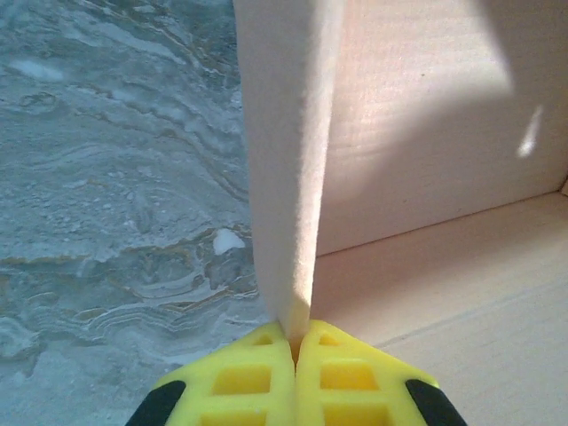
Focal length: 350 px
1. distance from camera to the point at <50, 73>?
24.5 centimeters.
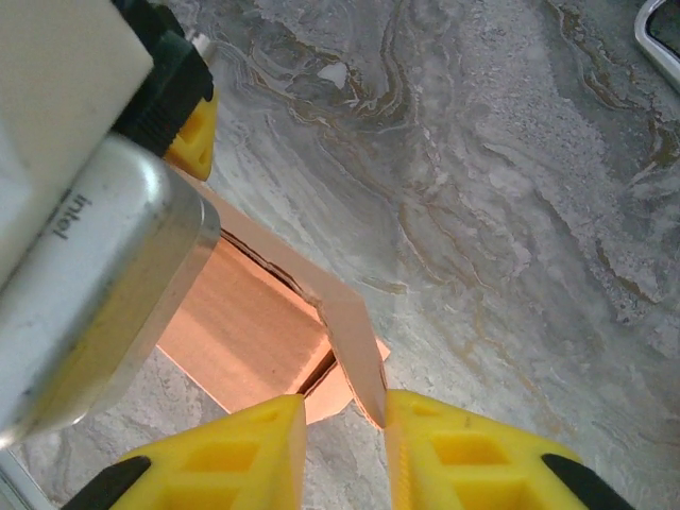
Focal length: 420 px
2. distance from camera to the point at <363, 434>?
20.2 centimeters.
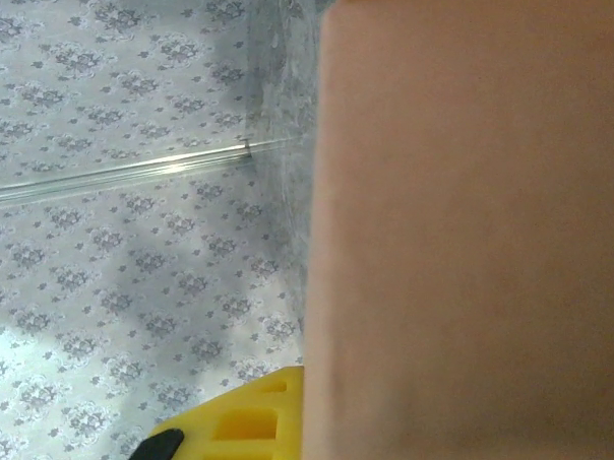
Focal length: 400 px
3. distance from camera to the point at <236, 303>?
70.0 centimeters.
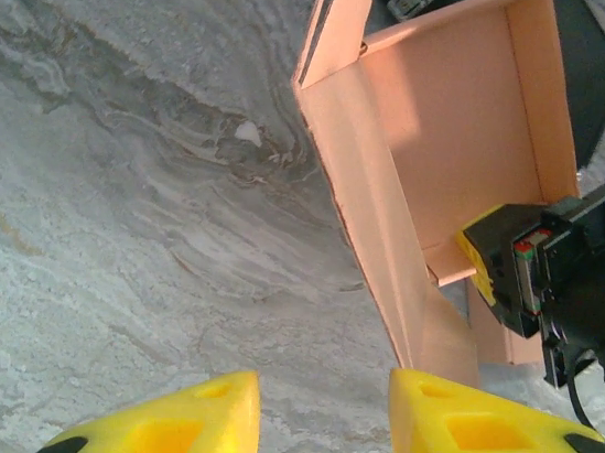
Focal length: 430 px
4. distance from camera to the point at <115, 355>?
27.0 centimeters.
